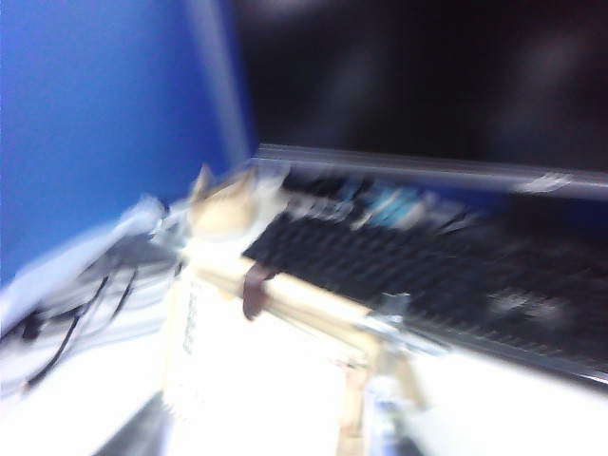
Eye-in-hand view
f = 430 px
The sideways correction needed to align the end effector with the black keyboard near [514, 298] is 191 mm to the right.
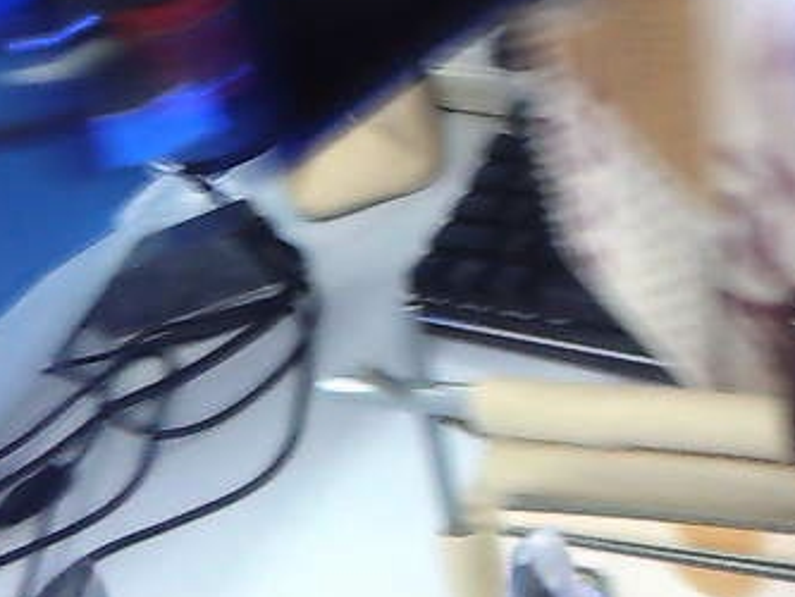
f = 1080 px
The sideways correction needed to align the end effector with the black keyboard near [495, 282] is 41 mm to the right.
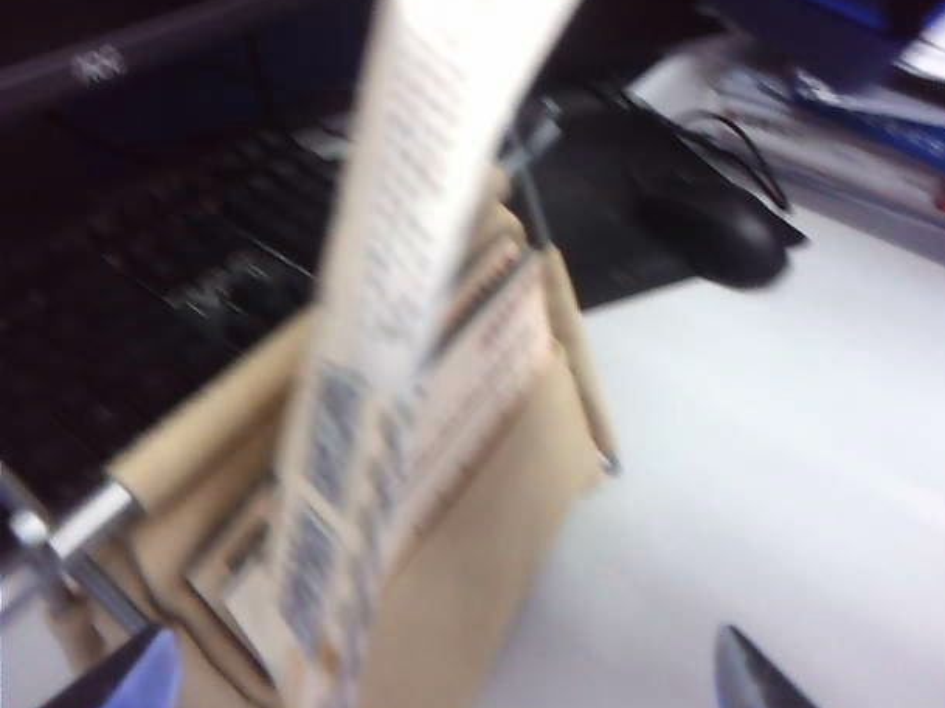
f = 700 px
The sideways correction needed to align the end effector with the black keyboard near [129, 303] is 178 mm to the left.
